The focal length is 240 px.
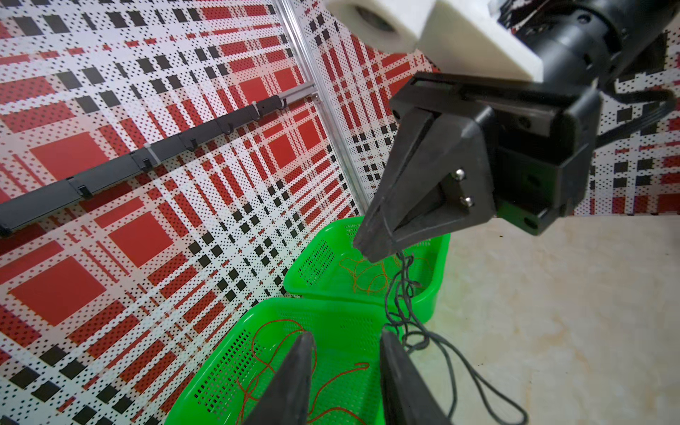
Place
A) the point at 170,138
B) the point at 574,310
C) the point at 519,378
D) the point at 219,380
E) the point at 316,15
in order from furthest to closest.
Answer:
the point at 316,15
the point at 219,380
the point at 170,138
the point at 574,310
the point at 519,378

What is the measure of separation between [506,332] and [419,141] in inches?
15.75

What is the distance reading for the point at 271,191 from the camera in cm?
63.7

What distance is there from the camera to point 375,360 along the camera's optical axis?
0.423 metres

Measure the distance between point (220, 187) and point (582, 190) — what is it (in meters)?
0.578

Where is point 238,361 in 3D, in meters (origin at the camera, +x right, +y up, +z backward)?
(-0.219, -0.290, -0.491)

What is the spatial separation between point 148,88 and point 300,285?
484 mm

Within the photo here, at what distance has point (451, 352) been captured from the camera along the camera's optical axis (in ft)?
1.277

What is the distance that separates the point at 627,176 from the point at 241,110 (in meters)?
0.820

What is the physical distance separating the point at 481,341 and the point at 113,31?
0.775 m

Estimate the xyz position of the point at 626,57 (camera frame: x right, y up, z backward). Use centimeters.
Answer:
(14.3, 7.2, -12.1)

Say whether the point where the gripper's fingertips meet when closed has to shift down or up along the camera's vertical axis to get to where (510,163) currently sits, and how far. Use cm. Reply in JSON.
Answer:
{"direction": "up", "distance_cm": 7.2}

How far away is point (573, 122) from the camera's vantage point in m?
0.086

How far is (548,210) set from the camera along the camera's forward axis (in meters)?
0.115

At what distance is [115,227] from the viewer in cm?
40.3

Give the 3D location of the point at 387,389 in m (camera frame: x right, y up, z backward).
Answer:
(0.014, -0.056, -0.079)

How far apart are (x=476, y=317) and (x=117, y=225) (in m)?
0.635

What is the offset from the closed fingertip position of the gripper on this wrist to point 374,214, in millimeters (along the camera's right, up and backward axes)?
(17, 48, -37)

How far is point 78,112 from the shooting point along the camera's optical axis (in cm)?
36.9

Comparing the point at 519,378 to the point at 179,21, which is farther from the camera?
the point at 179,21

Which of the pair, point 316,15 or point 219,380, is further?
point 316,15

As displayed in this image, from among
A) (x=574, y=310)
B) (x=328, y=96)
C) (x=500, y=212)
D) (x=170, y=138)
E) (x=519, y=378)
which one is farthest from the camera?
(x=328, y=96)

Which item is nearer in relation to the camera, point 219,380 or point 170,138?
point 170,138

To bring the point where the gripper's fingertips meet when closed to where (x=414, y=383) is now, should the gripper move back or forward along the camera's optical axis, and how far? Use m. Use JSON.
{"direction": "back", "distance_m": 0.027}

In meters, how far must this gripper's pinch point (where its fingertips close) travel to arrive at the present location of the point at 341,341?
0.410

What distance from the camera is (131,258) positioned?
41.9 cm

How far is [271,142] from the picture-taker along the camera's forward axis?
24.92 inches
